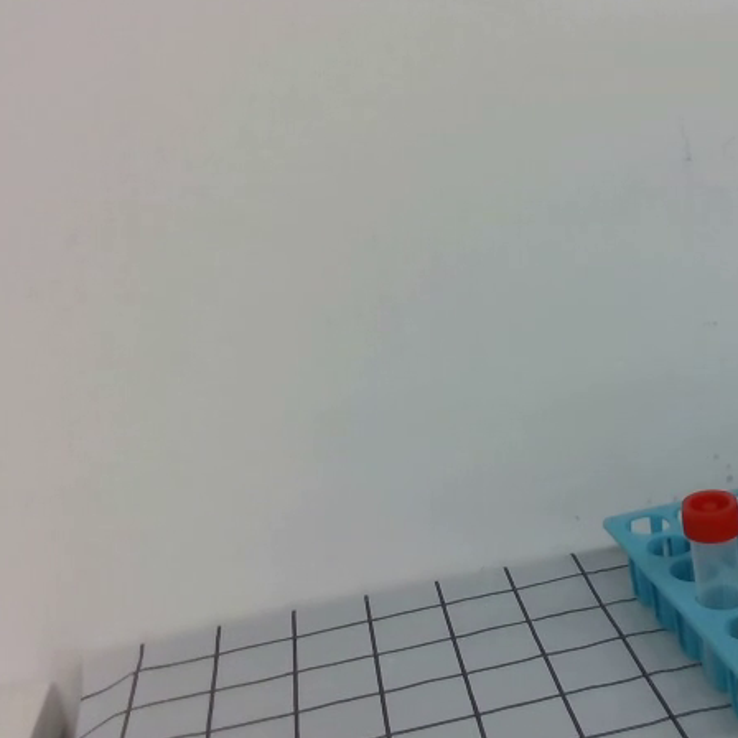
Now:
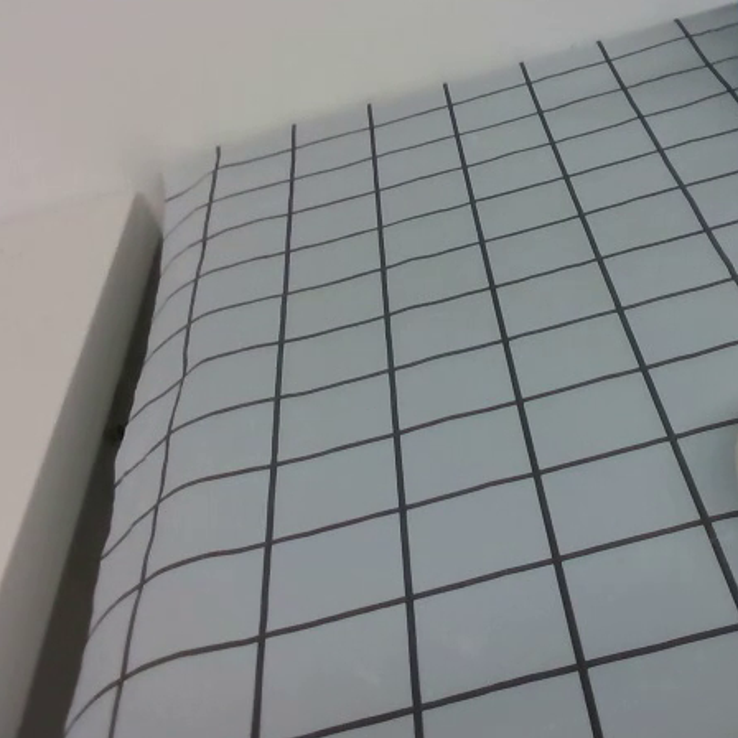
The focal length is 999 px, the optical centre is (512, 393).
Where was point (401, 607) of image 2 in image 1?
out of view
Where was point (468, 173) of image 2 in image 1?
[385, 701]
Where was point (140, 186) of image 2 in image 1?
[57, 677]
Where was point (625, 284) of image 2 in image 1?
out of view
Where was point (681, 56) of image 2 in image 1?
[578, 593]
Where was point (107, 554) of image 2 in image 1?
out of view
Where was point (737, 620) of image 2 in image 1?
out of view
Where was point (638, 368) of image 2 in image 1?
out of view
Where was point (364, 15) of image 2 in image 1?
[301, 537]
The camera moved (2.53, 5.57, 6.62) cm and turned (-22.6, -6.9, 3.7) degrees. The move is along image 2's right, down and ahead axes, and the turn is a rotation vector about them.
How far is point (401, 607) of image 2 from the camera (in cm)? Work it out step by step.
In image 1: out of view, so can't triangulate
Estimated depth ≈ 30.3 cm
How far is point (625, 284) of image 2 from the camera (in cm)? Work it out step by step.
In image 1: out of view, so can't triangulate
Estimated depth ≈ 40.3 cm
